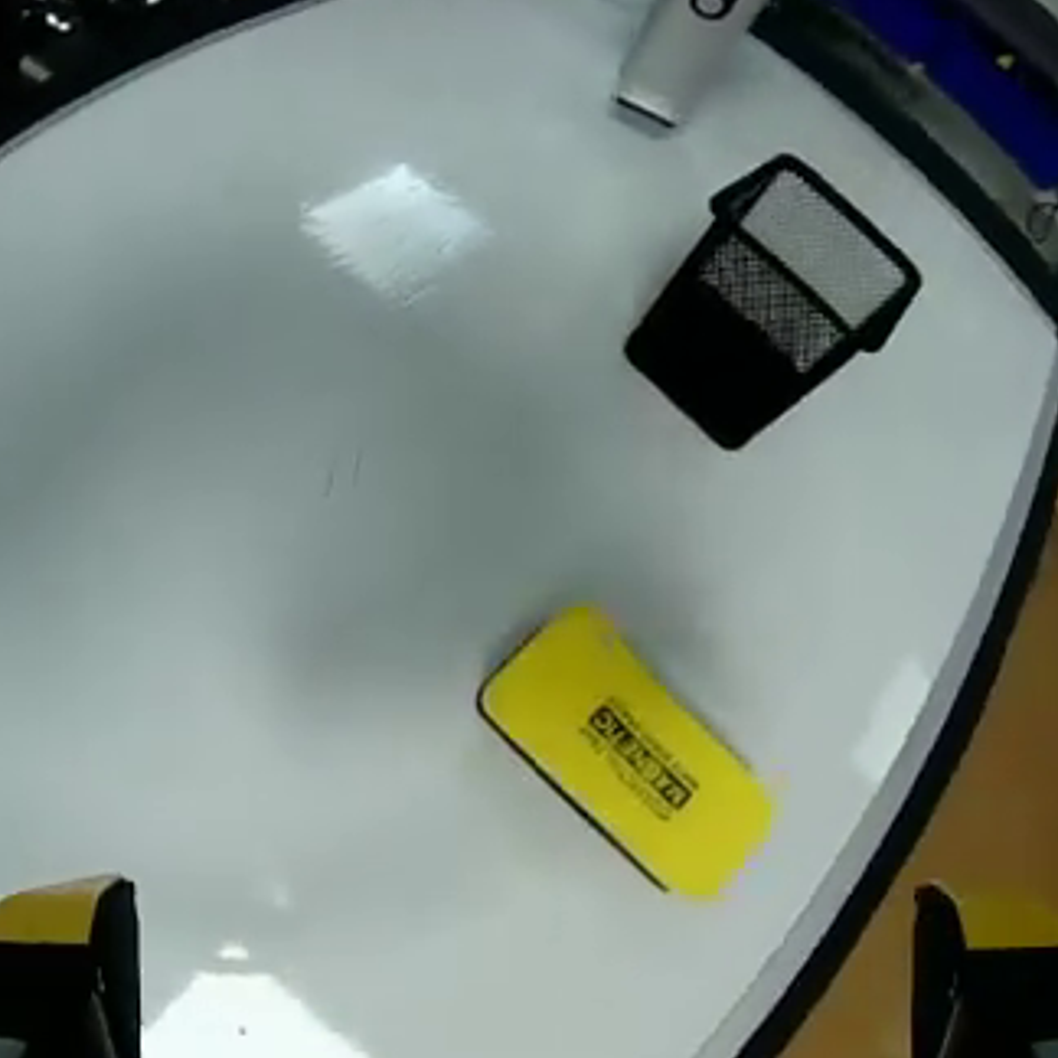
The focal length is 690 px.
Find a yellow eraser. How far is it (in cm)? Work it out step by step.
Pixel: (579, 703)
Edges: (581, 808), (682, 706)
Apparent size = √((682 - 581)² + (808 - 706)²) = 144 px
Physical size ≈ 4.9 cm
Distance from the camera = focal length × physical size / apparent size = 690 × 4.9 / 144 = 23.5 cm
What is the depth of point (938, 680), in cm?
29.9
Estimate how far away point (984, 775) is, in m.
1.225
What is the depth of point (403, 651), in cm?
24.1
